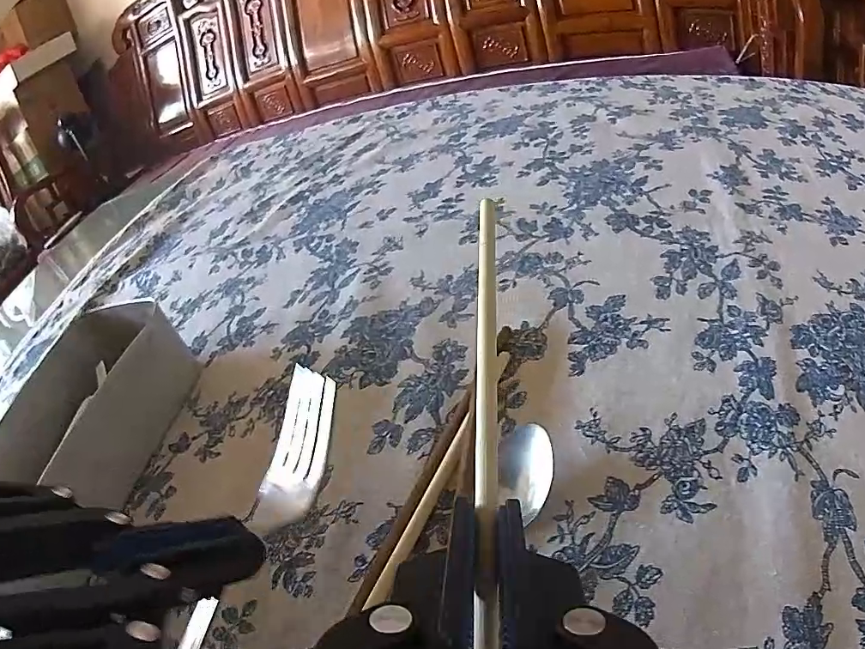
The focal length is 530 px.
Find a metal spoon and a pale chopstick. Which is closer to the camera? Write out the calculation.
Metal spoon: pixel (523, 457), depth ~ 18.8 cm
Pale chopstick: pixel (486, 386), depth ~ 14.8 cm
Comparison: 14.8 < 18.8
Closer to the camera: pale chopstick
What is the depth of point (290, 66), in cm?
123.1
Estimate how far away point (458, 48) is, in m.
1.094
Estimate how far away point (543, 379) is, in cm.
23.1
